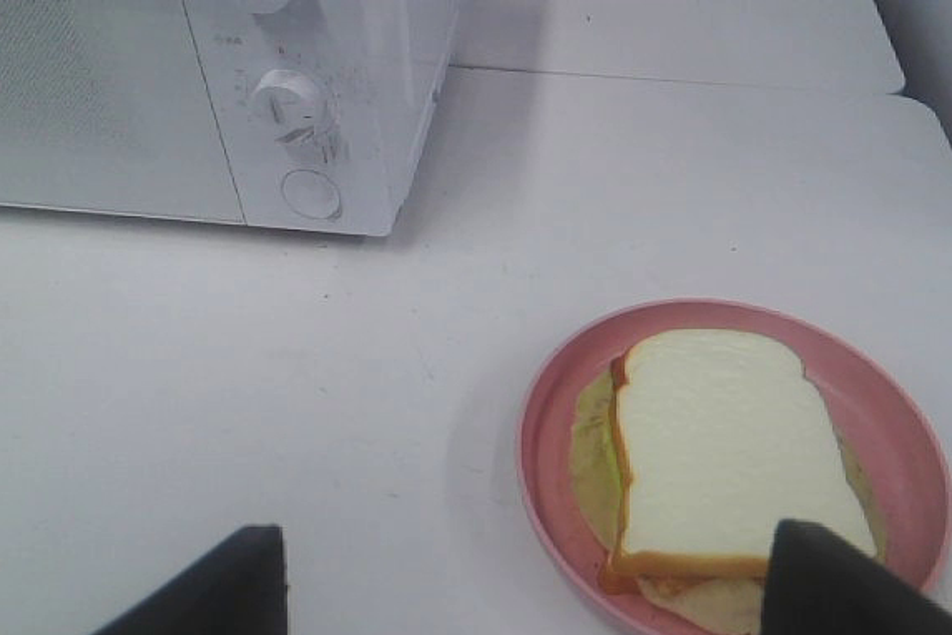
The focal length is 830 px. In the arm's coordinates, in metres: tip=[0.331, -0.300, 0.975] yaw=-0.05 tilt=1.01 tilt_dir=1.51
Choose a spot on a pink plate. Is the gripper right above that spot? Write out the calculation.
Pink plate: at (552, 474)
Where the gripper would land: below the image
Gap right in the image ~ 0.025 m
Gap up in the image ~ 0.159 m
Image right, in the arm's axes = (cos(yaw), sin(yaw)) = (cos(-0.05), sin(-0.05)) = (0.999, -0.050)
Image up, in the arm's axes = (-sin(yaw), cos(yaw)) = (0.050, 0.999)
Move = gap right * image right + gap up * image up = 0.025 * (0.999, -0.050) + 0.159 * (0.050, 0.999) = (0.033, 0.158) m
Target = tip + move = (0.331, -0.300) + (0.033, 0.158) = (0.364, -0.142) m
Distance to move = sqrt(0.033**2 + 0.158**2) = 0.161 m
Lined up (within 0.02 m)? 0.161 >= 0.02, so no
